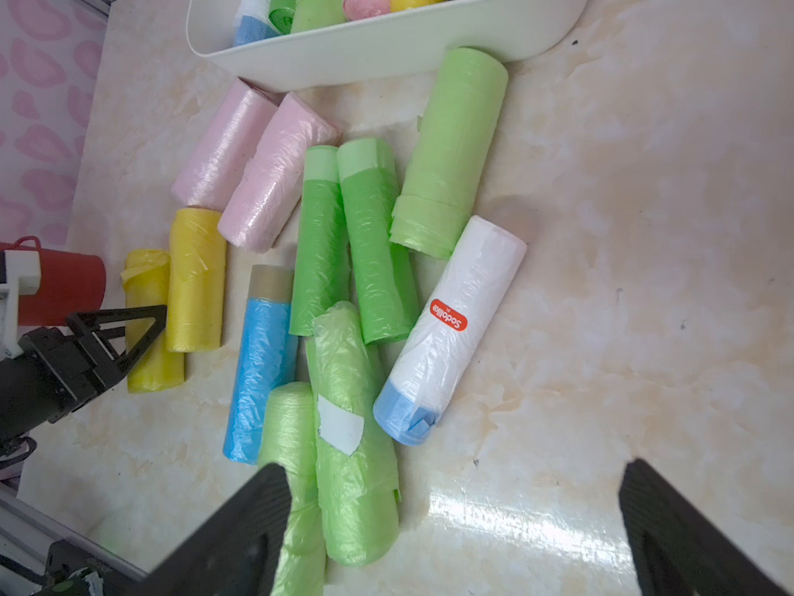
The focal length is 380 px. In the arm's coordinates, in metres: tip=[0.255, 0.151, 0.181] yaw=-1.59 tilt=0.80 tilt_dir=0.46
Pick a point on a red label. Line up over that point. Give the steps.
Red label: pixel (455, 310)
Spot straight below the gripper: (561, 410)
Error right in the picture ≈ -0.054 m
Error up in the picture ≈ 0.058 m
Picture right, in the arm's axes = (cos(yaw), sin(yaw)) = (cos(-1.59), sin(-1.59)) = (-0.019, -1.000)
Picture up, in the arm's axes = (-sin(yaw), cos(yaw)) = (1.000, -0.019)
Move = error right * picture right + error up * picture up = -0.054 * (-0.019, -1.000) + 0.058 * (1.000, -0.019) = (0.059, 0.053) m
Target = tip + move = (0.255, 0.151) + (0.059, 0.053) = (0.314, 0.204) m
Length of the move = sqrt(0.059^2 + 0.053^2) = 0.079 m
Lined up to begin with (within 0.02 m)? 0.079 >= 0.02, so no
